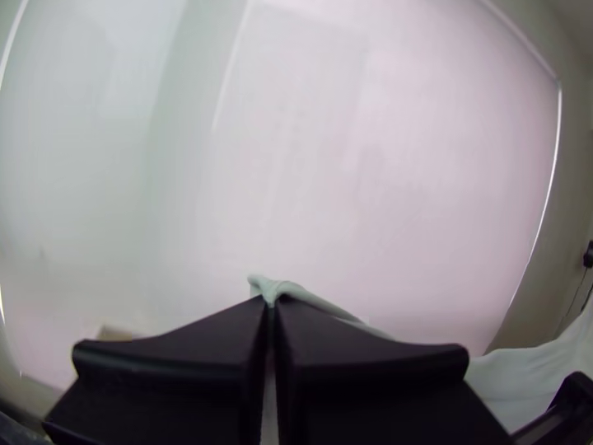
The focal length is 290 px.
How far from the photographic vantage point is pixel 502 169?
2.378 ft

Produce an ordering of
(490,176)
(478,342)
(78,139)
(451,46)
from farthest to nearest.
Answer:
(478,342) → (490,176) → (451,46) → (78,139)

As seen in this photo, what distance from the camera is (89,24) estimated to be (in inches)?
14.59

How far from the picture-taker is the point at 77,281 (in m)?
0.533

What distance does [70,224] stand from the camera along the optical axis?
1.621 feet

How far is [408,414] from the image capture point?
3.6 centimetres

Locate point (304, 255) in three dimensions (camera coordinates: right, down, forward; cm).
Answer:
(1.8, 7.3, 64.3)

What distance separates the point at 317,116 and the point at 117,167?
425 mm

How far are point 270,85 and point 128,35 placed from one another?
323 millimetres

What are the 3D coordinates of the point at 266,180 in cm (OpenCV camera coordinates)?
(-6.0, -8.6, 57.2)

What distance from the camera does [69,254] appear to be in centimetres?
51.2

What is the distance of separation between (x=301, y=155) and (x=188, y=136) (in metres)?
0.232

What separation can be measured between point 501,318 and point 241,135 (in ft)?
4.120

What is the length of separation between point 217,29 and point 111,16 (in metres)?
0.245

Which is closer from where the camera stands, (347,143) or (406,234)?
(347,143)

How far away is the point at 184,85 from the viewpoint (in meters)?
0.476

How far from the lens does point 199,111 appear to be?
0.500 meters

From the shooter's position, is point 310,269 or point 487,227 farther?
point 487,227

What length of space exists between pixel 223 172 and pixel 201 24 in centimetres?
31.8

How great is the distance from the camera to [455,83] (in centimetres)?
60.3

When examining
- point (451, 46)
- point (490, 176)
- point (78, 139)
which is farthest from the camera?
point (490, 176)

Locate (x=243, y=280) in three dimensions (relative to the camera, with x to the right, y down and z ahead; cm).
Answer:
(-11.9, 13.2, 62.8)

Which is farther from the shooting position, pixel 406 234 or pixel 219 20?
pixel 406 234
